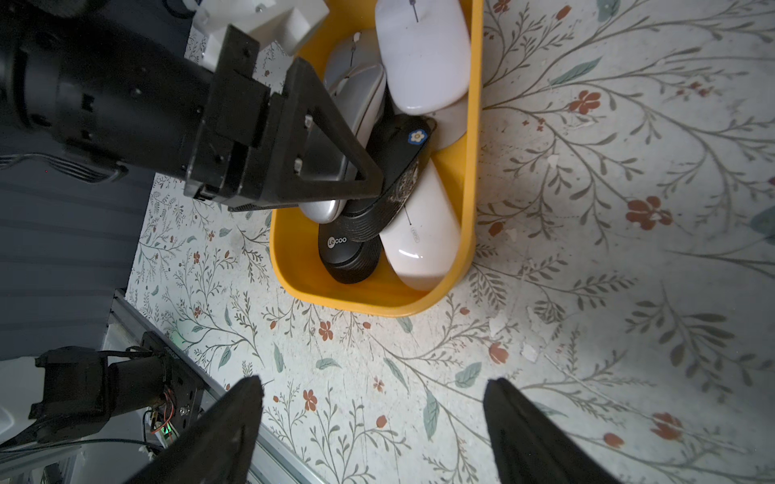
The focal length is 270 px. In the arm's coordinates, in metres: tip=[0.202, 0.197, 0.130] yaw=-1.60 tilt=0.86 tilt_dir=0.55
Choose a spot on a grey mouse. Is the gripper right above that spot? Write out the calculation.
Grey mouse: at (369, 99)
Spot straight below the gripper: (468, 346)
Gap right in the image ~ -0.034 m
Gap up in the image ~ 0.153 m
Image right, in the arm's axes = (cos(yaw), sin(yaw)) = (cos(-1.60), sin(-1.60)) = (-0.029, -1.000)
Image up, in the arm's axes = (-sin(yaw), cos(yaw)) = (1.000, -0.029)
Move = gap right * image right + gap up * image up = -0.034 * (-0.029, -1.000) + 0.153 * (1.000, -0.029) = (0.154, 0.030) m
New position = tip + move = (0.202, 0.197) + (0.154, 0.030) = (0.356, 0.227) m
Length of the move = sqrt(0.154**2 + 0.030**2) = 0.157 m
Lined up (within 0.02 m)? 0.157 >= 0.02, so no
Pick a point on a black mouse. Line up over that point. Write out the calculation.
Black mouse: at (348, 247)
Spot straight below the gripper: (468, 346)
Gap right in the image ~ -0.082 m
Gap up in the image ~ 0.070 m
Image right, in the arm's axes = (cos(yaw), sin(yaw)) = (cos(-1.60), sin(-1.60)) = (-0.029, -1.000)
Image up, in the arm's axes = (-sin(yaw), cos(yaw)) = (1.000, -0.029)
Move = gap right * image right + gap up * image up = -0.082 * (-0.029, -1.000) + 0.070 * (1.000, -0.029) = (0.072, 0.080) m
New position = tip + move = (0.202, 0.197) + (0.072, 0.080) = (0.274, 0.277) m
Length of the move = sqrt(0.072**2 + 0.080**2) = 0.108 m
Already lined up (within 0.02 m)? 0.108 >= 0.02, so no
